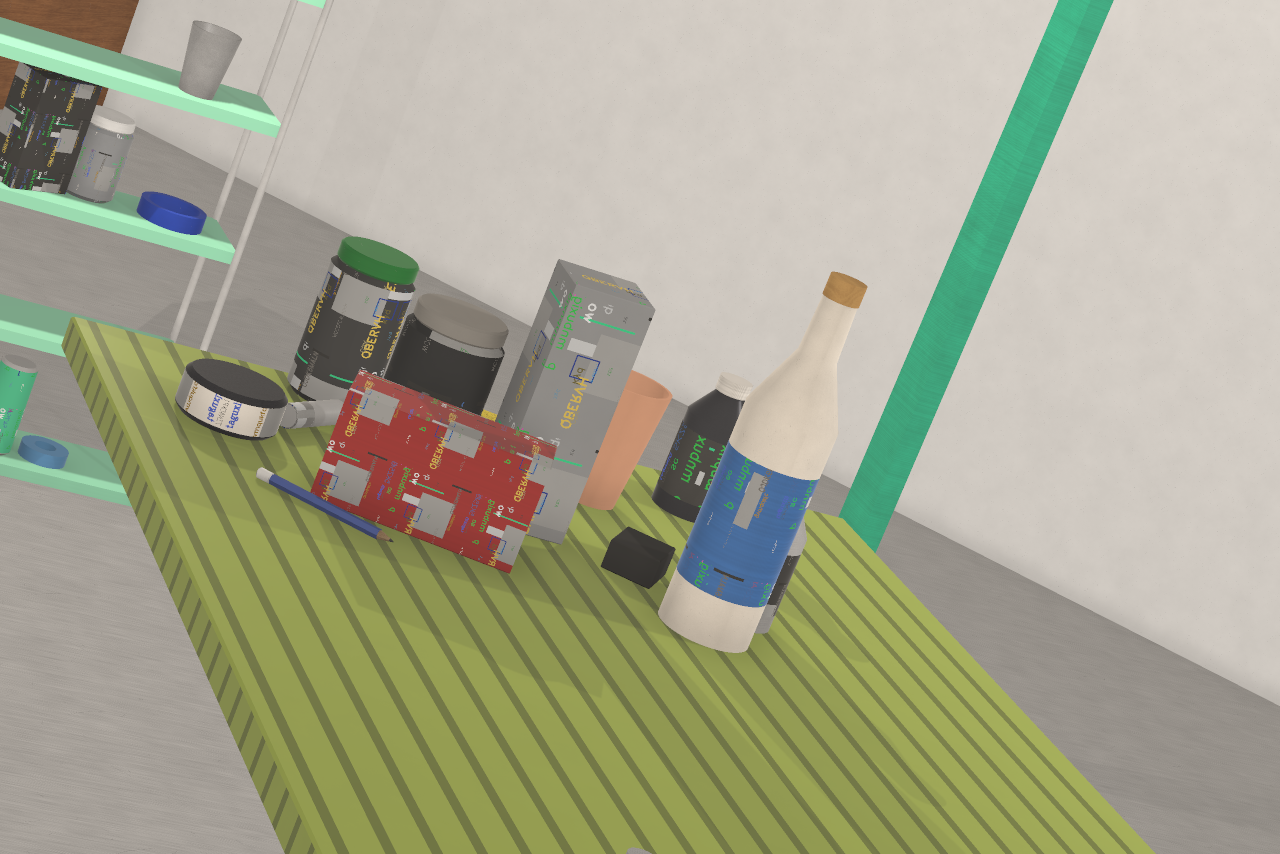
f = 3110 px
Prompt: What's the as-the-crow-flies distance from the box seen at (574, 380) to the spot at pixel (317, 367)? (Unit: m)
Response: 0.26

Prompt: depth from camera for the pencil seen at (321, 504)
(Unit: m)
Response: 2.35

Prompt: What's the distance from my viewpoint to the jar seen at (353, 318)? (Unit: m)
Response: 2.57

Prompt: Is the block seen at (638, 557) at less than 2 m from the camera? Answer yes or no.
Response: no

